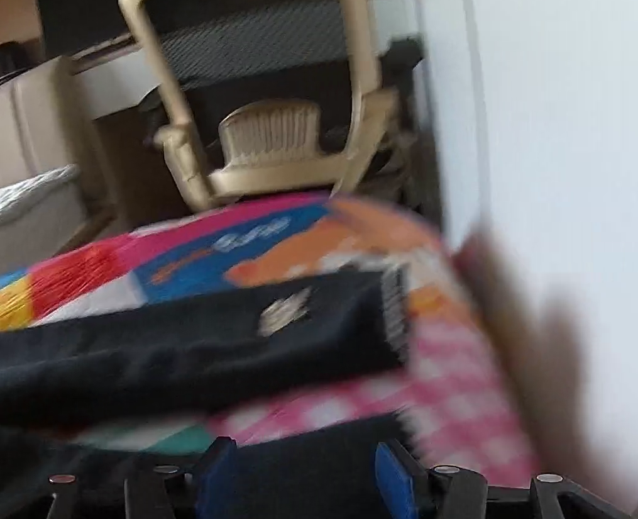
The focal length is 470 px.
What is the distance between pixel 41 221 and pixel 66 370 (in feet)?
3.217

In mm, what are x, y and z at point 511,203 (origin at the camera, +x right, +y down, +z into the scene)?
(157, -50, 364)

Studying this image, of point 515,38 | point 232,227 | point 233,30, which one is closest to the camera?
point 515,38

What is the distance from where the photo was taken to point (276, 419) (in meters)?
0.207

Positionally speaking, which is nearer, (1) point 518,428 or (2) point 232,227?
(1) point 518,428

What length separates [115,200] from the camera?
1.348 meters

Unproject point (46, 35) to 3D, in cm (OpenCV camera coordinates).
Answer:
(-97.4, -87.7, 139.2)

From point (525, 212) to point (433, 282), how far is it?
87mm

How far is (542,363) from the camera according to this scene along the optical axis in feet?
0.961

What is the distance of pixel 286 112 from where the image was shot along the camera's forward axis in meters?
0.872

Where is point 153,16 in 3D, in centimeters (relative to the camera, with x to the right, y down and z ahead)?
(-31.0, -48.8, 79.4)

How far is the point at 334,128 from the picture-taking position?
0.900 meters

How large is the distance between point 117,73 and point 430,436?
1.282 meters

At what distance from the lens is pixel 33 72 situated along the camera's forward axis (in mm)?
1098

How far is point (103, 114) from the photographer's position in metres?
1.213

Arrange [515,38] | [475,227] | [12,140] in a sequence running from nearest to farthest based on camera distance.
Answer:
[515,38] → [475,227] → [12,140]

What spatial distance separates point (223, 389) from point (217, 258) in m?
0.155

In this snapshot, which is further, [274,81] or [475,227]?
[274,81]

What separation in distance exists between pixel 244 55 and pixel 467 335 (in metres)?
0.765

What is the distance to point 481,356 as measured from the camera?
27.6 centimetres

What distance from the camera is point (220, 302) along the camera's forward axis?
0.939 feet

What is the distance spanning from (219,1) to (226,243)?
62.3 centimetres

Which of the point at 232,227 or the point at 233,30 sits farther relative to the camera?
the point at 233,30
